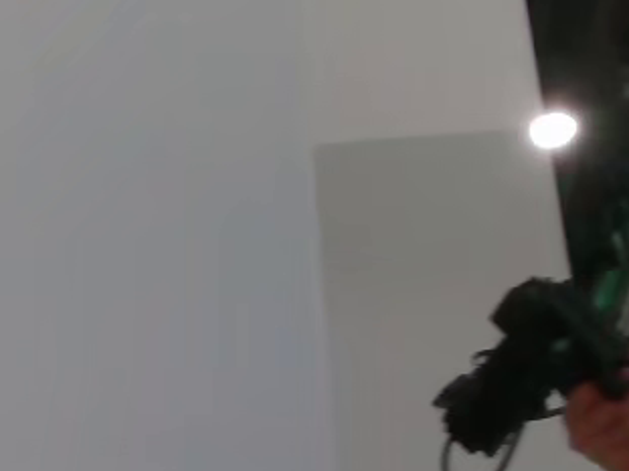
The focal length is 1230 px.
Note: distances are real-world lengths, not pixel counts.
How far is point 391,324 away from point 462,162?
331mm

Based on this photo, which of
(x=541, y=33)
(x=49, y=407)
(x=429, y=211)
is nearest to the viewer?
(x=49, y=407)

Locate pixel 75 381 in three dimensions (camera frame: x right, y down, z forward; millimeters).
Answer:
(-176, 108, 929)

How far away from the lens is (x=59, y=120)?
103.8 centimetres

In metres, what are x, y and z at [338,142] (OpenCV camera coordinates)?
(0.040, -0.155, 2.044)

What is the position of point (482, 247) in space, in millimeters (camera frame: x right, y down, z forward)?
(269, 20, 1964)

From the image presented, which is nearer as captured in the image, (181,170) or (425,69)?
(181,170)

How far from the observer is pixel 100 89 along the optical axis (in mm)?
1056

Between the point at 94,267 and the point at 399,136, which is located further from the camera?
the point at 399,136

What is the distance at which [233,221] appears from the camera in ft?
3.301

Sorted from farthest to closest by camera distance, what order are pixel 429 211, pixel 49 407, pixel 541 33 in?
pixel 541 33 > pixel 429 211 > pixel 49 407

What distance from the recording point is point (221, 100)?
1064 mm

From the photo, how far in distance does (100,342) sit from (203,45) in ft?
0.968

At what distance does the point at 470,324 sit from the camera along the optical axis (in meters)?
1.891

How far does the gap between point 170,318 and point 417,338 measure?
95.4cm

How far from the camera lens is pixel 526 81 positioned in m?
2.179

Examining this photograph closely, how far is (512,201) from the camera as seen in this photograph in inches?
79.28

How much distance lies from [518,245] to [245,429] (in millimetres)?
1124

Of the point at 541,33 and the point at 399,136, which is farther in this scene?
the point at 541,33

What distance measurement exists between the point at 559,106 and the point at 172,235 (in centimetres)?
450.3

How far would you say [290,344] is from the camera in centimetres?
95.8

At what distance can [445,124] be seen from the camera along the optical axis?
83.34 inches

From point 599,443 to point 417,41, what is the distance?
1318 mm
